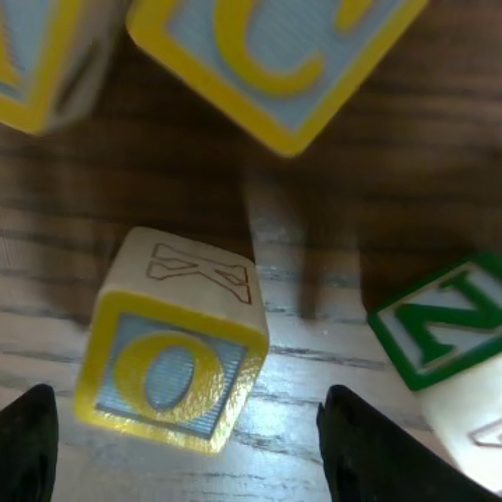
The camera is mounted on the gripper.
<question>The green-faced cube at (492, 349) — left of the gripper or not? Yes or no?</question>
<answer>No.</answer>
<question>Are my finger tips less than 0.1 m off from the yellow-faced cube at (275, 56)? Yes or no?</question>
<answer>Yes.</answer>
